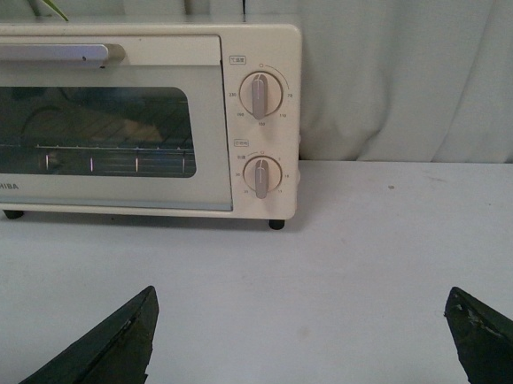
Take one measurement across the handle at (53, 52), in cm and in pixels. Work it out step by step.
Actual span ≈ 1.7 cm
Endpoints: (53, 65), (54, 44)
Span in the image = √((54 − 53)² + (65 − 44)²) = 21 px
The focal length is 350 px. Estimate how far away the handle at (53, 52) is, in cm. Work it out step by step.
Depth = focal length × actual span ÷ span in the image = 350 × 1.7 ÷ 21 = 28.3 cm
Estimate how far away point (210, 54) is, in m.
0.28
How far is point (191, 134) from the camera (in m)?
0.32
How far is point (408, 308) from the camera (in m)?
0.30
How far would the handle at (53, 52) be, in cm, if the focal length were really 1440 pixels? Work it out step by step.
Depth = focal length × actual span ÷ span in the image = 1440 × 1.7 ÷ 21 = 116.6 cm
